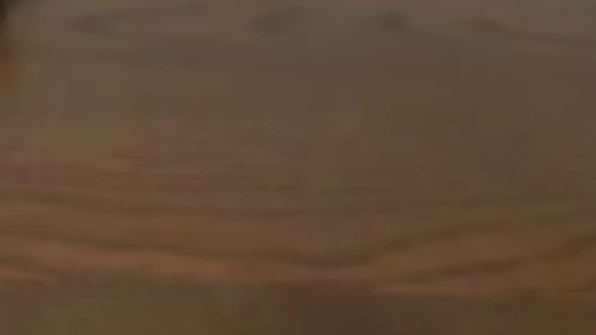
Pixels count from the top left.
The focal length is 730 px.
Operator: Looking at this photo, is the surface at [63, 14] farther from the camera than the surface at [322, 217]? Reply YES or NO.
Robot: YES
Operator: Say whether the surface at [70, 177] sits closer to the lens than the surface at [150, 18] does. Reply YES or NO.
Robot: YES
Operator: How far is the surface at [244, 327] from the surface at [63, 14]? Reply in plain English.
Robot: 31.9 cm or so.
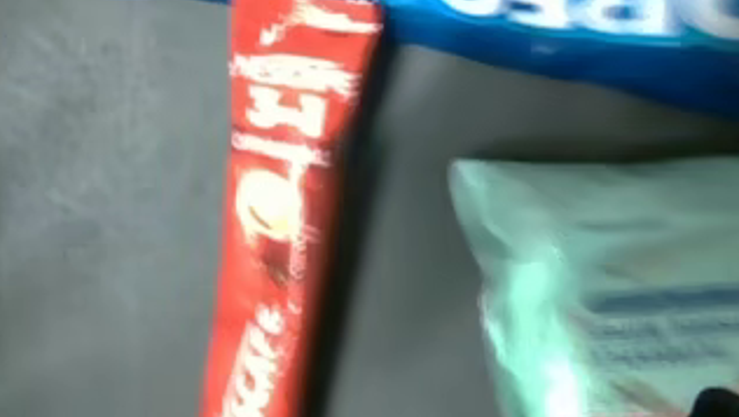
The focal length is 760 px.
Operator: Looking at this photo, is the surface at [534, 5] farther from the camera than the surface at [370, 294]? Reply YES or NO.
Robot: NO
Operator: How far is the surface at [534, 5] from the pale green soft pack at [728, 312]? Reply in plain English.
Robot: 8.6 cm or so.
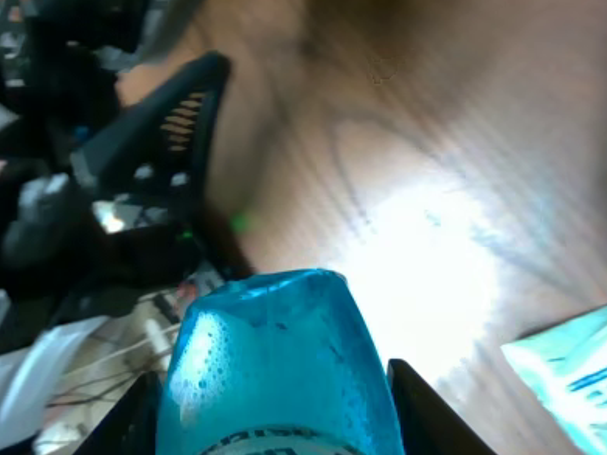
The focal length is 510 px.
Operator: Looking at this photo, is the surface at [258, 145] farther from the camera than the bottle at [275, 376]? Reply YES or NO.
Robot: YES
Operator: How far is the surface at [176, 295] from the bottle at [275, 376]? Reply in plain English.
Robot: 38.4 cm or so.
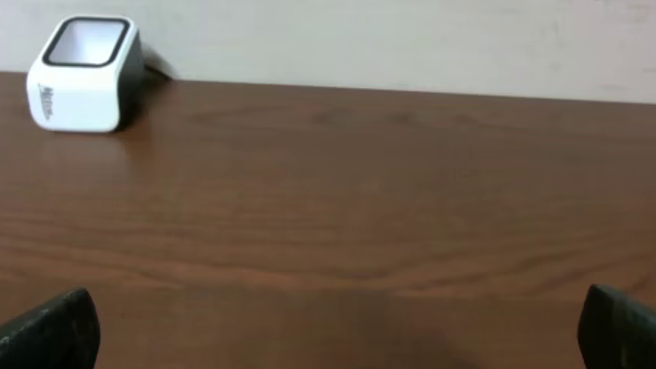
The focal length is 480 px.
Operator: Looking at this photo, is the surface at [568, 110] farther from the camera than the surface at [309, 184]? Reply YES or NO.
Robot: YES
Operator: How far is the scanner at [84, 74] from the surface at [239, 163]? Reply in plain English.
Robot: 17.6 cm or so.
